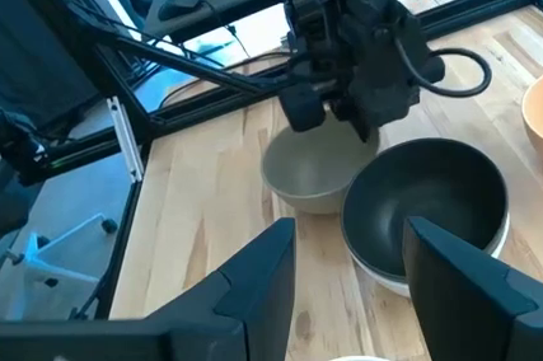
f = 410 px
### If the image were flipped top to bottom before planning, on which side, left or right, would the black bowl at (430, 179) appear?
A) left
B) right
B)

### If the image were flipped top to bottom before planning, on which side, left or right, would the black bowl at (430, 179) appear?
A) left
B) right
B)

